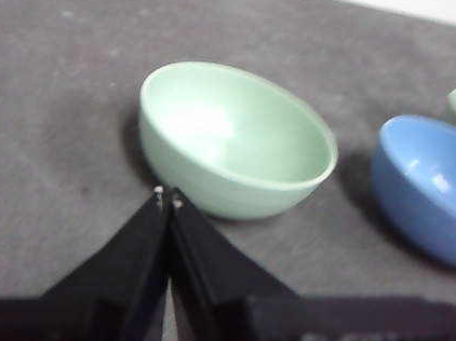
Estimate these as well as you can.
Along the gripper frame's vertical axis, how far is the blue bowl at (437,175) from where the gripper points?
Down by 132 mm.
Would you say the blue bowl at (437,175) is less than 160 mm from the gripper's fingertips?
No.
